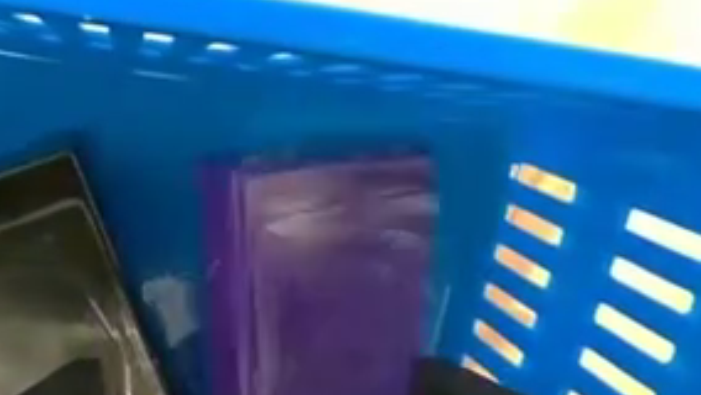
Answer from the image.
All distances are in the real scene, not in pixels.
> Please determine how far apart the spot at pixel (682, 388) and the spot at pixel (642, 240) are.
2.1 cm.
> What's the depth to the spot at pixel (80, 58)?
12.2 cm.
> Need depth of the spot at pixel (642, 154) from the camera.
12.2 cm.
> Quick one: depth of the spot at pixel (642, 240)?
12.0 cm.
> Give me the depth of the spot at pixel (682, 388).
11.1 cm.
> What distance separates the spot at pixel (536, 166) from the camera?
14.2 cm.
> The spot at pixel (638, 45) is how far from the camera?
15.0 cm.
